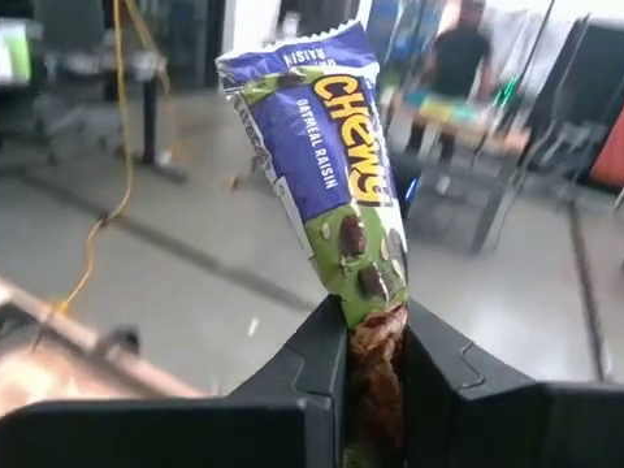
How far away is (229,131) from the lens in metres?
4.38

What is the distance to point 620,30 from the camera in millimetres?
3241

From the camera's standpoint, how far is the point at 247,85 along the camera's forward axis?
0.10 meters

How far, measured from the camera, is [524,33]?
10.532ft

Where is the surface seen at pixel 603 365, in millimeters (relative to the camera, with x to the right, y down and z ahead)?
(1557, 704, 2163)

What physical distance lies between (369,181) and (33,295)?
2229mm

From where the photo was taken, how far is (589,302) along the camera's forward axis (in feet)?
8.85

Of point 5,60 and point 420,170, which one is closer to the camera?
point 5,60

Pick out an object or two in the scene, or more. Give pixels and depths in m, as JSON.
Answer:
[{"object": "purple-green granola bar", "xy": [337, 169], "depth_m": 0.090}]

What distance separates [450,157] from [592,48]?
174.6 centimetres

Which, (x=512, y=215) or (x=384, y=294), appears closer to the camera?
(x=384, y=294)

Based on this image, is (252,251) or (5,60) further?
(252,251)

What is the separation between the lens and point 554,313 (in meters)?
2.51

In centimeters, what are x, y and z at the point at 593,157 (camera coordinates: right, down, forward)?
(256.6, -69.4, 370.8)

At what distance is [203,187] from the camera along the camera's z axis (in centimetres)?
315.6

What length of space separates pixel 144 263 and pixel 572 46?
11.963 feet

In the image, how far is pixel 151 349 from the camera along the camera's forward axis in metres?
1.76

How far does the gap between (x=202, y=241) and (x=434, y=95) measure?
5.995 ft
